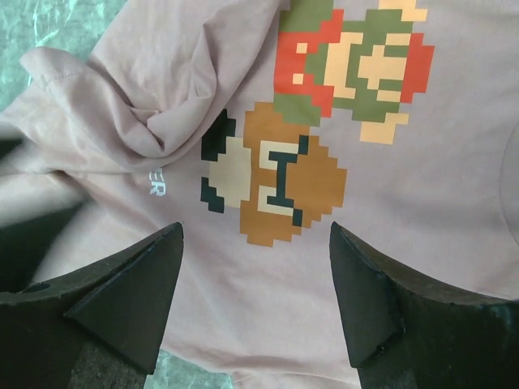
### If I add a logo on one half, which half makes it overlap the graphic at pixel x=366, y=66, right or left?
Right.

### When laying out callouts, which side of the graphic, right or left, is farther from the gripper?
Right.

